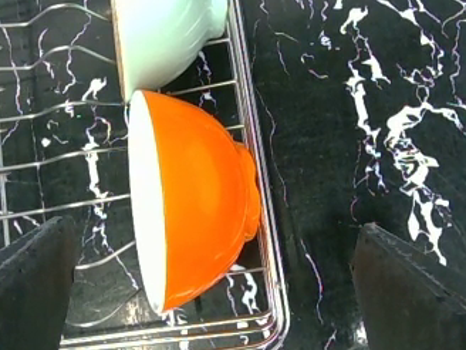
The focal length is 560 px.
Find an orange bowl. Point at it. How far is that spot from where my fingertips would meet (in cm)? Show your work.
Where the fingertips would meet: at (209, 238), depth ≈ 14.9 cm
Orange bowl: at (196, 198), depth ≈ 25.6 cm
Ahead = object depth - fingertip depth = 25.6 - 14.9 = 10.7 cm
Right of the fingertips ≈ -0.7 cm
Down from the fingertips ≈ -0.4 cm
Straight-line distance = sqrt(ahead^2 + right^2 + down^2) = sqrt(10.7^2 + (-0.7)^2 + (-0.4)^2) = 10.7 cm
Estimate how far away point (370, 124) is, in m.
0.36
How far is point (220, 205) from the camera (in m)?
0.27
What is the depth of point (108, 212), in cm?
39.1
